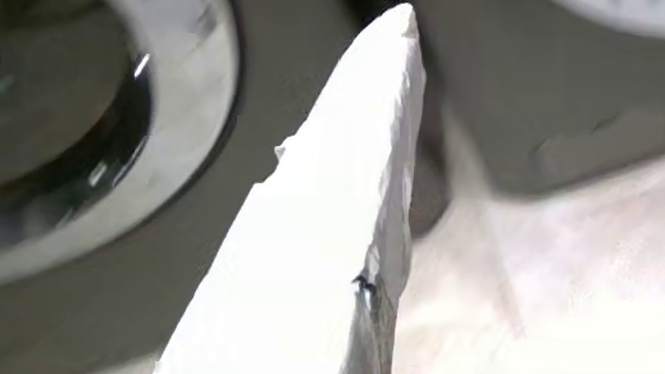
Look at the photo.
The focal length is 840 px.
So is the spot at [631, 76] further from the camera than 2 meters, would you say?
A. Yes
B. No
B
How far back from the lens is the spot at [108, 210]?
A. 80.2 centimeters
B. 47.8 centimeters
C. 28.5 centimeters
A
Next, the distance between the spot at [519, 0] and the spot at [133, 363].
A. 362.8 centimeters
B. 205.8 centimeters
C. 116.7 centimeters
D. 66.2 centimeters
D
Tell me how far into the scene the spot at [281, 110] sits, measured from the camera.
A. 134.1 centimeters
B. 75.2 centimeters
B
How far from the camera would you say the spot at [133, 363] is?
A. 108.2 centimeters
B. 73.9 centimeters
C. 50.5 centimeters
A
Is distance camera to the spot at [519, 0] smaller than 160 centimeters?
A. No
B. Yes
B
